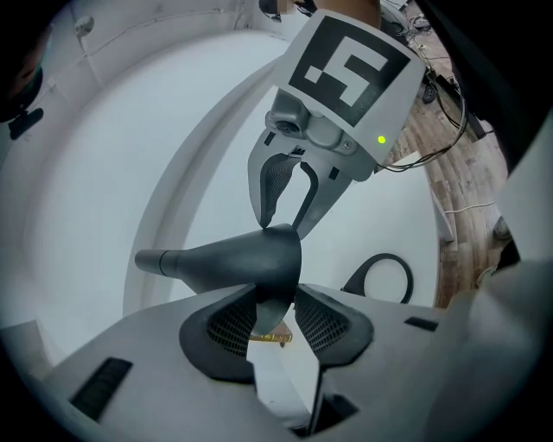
depth of the surface at (x=223, y=202): 64 cm
dist the surface at (x=177, y=291) to the surface at (x=223, y=202): 50 cm
depth of the surface at (x=177, y=291): 49 cm
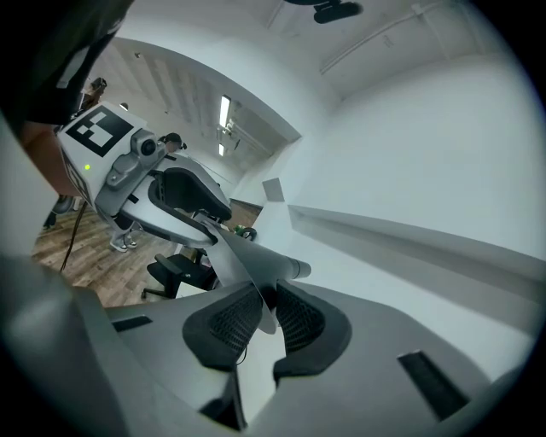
depth of the surface at (x=306, y=172): 104 cm
dist the surface at (x=188, y=116) to the surface at (x=371, y=282): 722 cm
depth of the surface at (x=371, y=282): 43 cm
